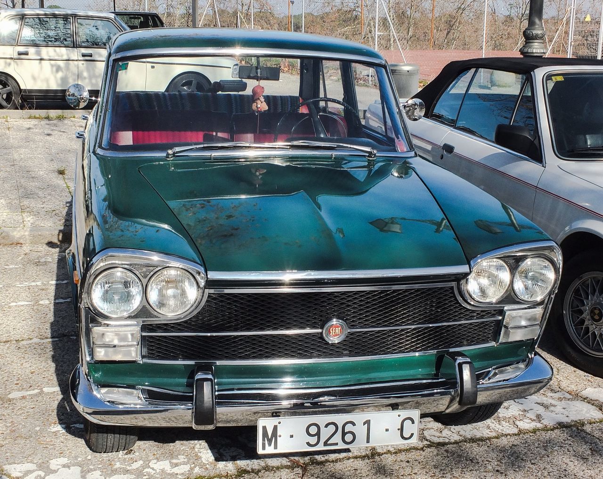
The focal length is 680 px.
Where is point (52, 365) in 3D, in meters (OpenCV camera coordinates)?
(-1.35, 0.68, 3.69)

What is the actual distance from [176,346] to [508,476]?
5.09 ft

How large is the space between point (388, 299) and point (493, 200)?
0.95 meters

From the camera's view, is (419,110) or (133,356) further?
(419,110)

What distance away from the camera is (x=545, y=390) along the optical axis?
370 centimetres

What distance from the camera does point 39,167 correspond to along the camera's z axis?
7.88 metres

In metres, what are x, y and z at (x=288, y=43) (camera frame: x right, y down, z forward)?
(-0.08, -1.14, 3.93)

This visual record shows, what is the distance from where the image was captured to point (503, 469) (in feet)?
9.76

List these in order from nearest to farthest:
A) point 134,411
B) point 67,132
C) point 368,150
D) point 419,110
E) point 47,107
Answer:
point 134,411 → point 368,150 → point 419,110 → point 67,132 → point 47,107

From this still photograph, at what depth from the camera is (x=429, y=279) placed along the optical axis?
2549 millimetres

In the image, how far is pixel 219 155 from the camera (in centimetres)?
340

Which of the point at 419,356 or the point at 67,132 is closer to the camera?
the point at 419,356

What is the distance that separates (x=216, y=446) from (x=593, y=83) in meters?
3.51

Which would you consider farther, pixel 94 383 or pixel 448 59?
pixel 448 59

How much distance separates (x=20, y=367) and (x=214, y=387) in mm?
1730

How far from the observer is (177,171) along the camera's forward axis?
10.5 feet

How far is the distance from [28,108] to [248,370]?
412 inches

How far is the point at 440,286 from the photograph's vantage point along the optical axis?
102 inches

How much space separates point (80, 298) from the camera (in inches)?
96.7

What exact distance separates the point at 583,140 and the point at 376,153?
1.59 meters

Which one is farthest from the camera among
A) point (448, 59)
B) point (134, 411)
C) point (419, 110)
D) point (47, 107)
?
point (448, 59)

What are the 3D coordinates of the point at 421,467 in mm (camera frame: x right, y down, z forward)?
(524, 995, 2961)

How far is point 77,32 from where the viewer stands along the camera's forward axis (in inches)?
449
